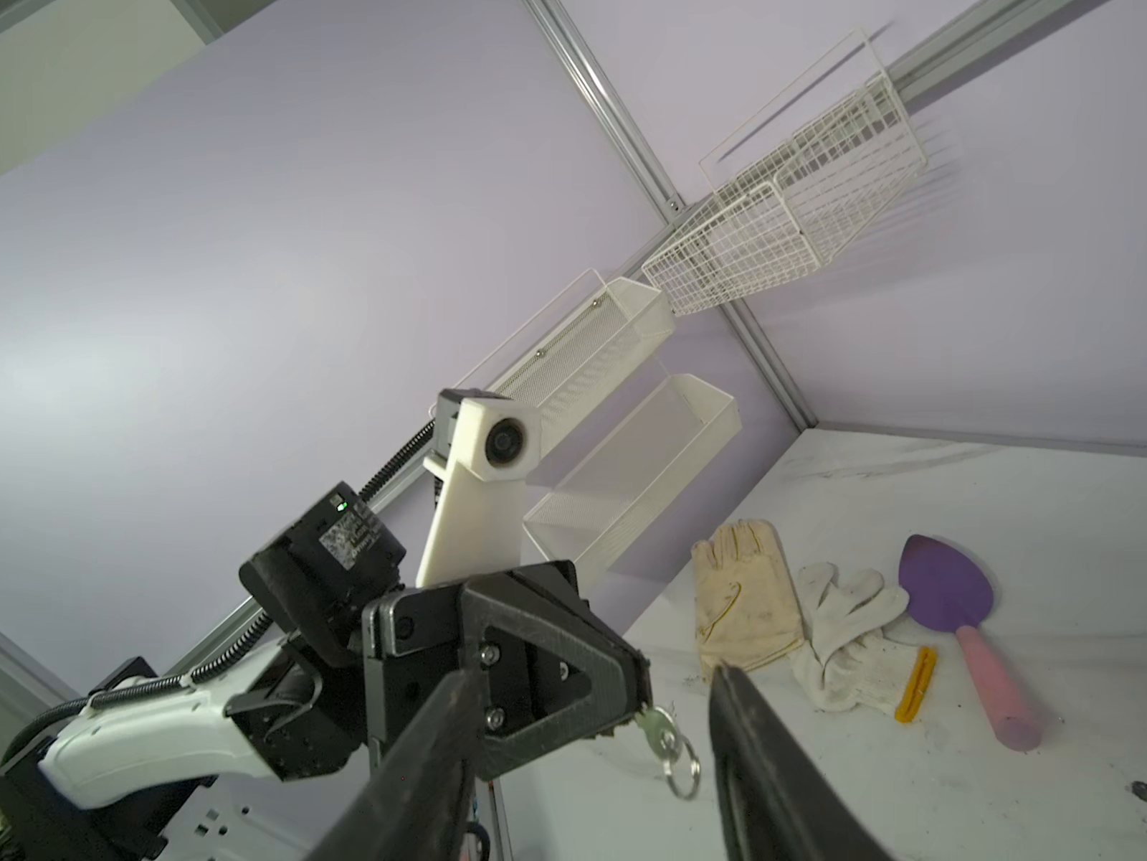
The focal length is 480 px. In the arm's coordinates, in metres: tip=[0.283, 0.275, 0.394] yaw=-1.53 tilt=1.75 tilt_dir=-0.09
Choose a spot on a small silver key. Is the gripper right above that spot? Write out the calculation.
Small silver key: pixel (655, 726)
Going straight down, the gripper lands: below the picture
Error right in the picture ≈ -0.011 m
Error up in the picture ≈ 0.039 m
Picture right, in the arm's axes = (cos(yaw), sin(yaw)) = (cos(-1.53), sin(-1.53)) = (0.041, -0.999)
Picture up, in the arm's axes = (-sin(yaw), cos(yaw)) = (0.999, 0.041)
Move = error right * picture right + error up * picture up = -0.011 * (0.041, -0.999) + 0.039 * (0.999, 0.041) = (0.039, 0.013) m
Target = tip + move = (0.283, 0.275) + (0.039, 0.013) = (0.322, 0.288) m
Distance to move = sqrt(0.039^2 + 0.013^2) = 0.041 m
Lined up (within 0.02 m)? 0.041 >= 0.02, so no
